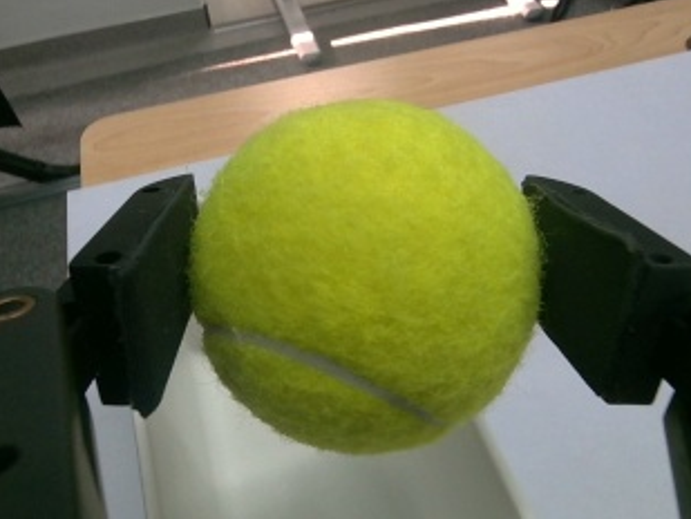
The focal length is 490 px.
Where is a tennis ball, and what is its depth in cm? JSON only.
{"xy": [367, 253], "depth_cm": 7.9}
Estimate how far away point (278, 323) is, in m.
0.08
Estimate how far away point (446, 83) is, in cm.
41.1
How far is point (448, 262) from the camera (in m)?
0.08
